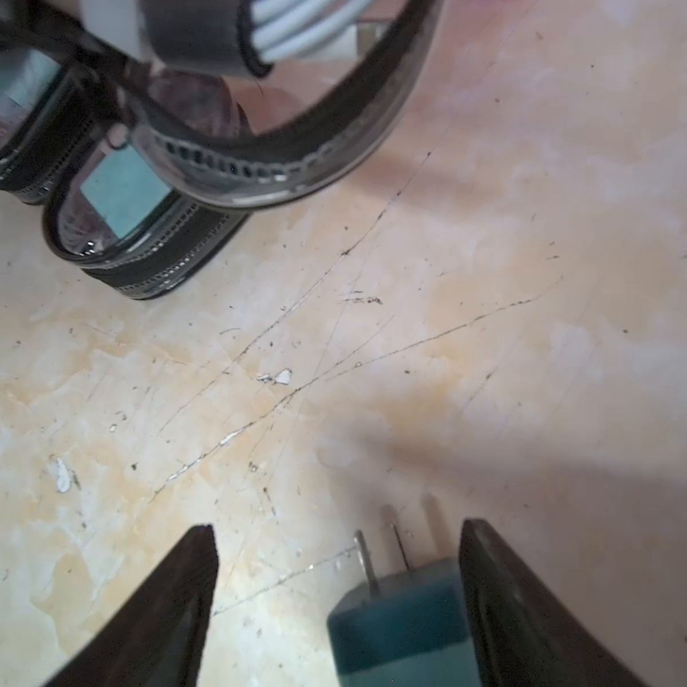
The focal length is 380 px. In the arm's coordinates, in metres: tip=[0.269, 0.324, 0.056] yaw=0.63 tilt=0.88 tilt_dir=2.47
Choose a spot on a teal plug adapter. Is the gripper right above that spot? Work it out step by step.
Teal plug adapter: at (405, 618)
Where the gripper would land: (374, 540)
Gap right in the image ≈ 0.013 m
Gap up in the image ≈ -0.016 m
Image right, in the arm's axes = (cos(yaw), sin(yaw)) = (cos(0.63), sin(0.63)) = (0.808, 0.589)
Image up, in the arm's axes = (-sin(yaw), cos(yaw)) = (-0.589, 0.808)
Move = gap right · image right + gap up · image up = 0.013 · (0.808, 0.589) + (-0.016) · (-0.589, 0.808) = (0.020, -0.005) m
Goal = tip + move = (0.269, 0.324) + (0.020, -0.005) = (0.289, 0.319) m
Distance to move = √(0.020² + (-0.005)²) = 0.021 m
Lined up (within 0.02 m)? 0.021 ≥ 0.02, so no
